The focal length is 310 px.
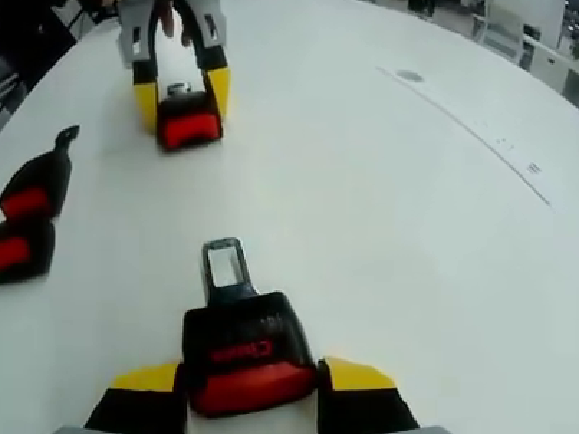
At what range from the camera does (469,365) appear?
12.2 cm

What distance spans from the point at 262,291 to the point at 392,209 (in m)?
0.10

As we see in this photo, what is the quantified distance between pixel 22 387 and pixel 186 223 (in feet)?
0.46

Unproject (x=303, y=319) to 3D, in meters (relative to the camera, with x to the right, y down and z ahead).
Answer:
(0.008, 0.049, 0.139)

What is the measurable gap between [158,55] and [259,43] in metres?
0.18

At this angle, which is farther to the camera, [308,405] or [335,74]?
[335,74]

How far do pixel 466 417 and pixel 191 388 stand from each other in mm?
127

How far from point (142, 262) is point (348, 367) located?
12.3cm

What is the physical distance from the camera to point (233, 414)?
0.10 m

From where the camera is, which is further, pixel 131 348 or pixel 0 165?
pixel 0 165

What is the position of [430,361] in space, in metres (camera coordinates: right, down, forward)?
(0.071, 0.068, 0.125)

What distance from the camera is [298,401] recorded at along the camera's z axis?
0.11 m

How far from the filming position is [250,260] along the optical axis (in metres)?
0.16

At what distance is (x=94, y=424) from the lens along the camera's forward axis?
53 millimetres

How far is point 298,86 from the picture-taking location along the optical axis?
32.9cm

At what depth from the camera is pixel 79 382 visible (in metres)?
0.10

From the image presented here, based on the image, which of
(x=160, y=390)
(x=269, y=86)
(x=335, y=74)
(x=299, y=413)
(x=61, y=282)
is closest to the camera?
(x=160, y=390)

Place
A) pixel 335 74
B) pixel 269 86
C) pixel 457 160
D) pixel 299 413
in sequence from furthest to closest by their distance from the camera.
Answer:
pixel 335 74 → pixel 269 86 → pixel 457 160 → pixel 299 413

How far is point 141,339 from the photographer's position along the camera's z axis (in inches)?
4.88

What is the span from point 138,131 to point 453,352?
0.30m

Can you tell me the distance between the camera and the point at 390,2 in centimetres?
366.5

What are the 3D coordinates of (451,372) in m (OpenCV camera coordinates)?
(0.084, 0.074, 0.120)

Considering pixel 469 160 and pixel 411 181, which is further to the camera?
pixel 469 160
